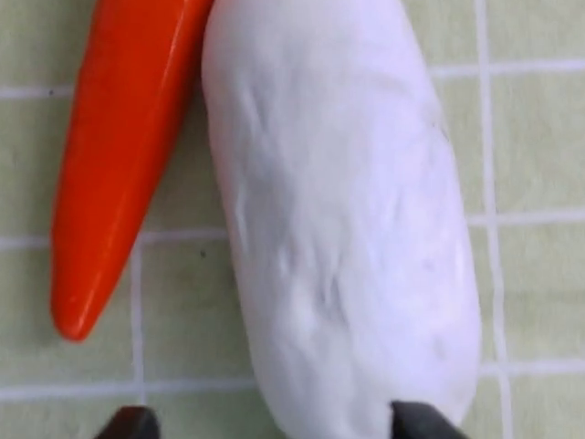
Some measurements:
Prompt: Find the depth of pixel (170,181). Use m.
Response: The camera is 0.222 meters from pixel (170,181).

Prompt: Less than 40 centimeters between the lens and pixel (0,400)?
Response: Yes

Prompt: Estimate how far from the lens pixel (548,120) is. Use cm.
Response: About 23.2 centimeters.

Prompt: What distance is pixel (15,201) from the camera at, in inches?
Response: The camera is 8.6 inches from pixel (15,201).

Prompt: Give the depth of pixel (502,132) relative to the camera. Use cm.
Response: Its depth is about 23.1 centimeters.

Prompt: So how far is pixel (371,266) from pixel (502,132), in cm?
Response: About 8.0 centimeters, straight-line.

